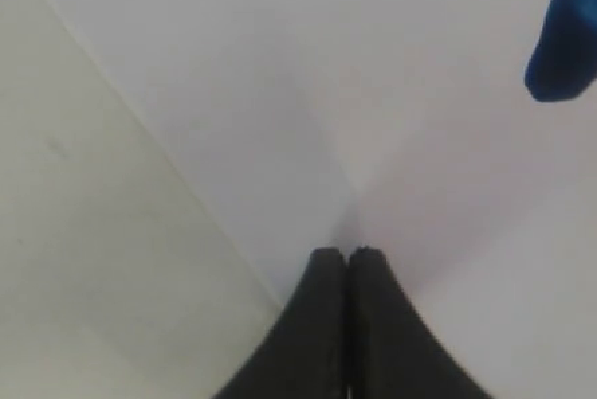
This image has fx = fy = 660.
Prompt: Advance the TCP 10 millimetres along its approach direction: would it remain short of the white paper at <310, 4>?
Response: yes

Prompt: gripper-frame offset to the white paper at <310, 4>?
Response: left by 7 millimetres; up by 49 millimetres; forward by 21 millimetres

